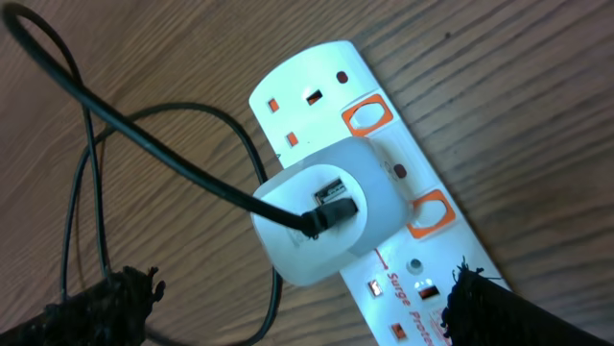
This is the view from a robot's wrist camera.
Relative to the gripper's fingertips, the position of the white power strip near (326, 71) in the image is higher.
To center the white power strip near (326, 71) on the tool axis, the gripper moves 0.4 in right and 2.0 in up.
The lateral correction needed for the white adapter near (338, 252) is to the right.
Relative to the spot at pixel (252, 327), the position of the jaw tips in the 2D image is higher.
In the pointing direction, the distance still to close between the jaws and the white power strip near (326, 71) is 3.8 in.
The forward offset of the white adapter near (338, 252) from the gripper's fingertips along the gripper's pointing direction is 1.1 in.
